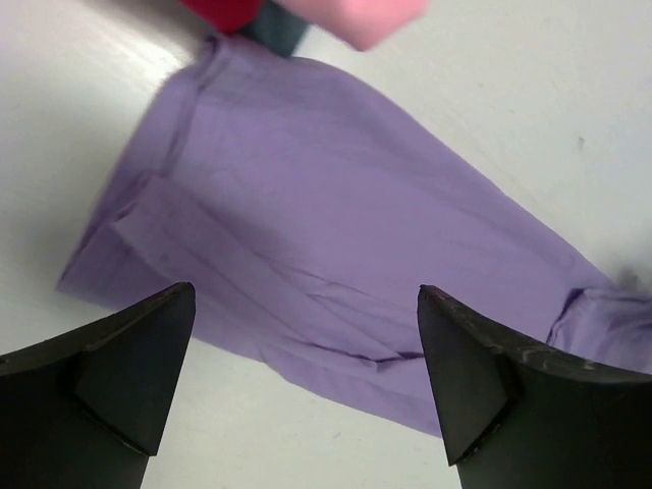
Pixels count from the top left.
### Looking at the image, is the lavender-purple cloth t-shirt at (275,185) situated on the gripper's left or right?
left

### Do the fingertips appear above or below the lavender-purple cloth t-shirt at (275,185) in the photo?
below

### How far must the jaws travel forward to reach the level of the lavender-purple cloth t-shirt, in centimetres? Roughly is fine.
11

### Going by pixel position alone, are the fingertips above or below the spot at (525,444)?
above

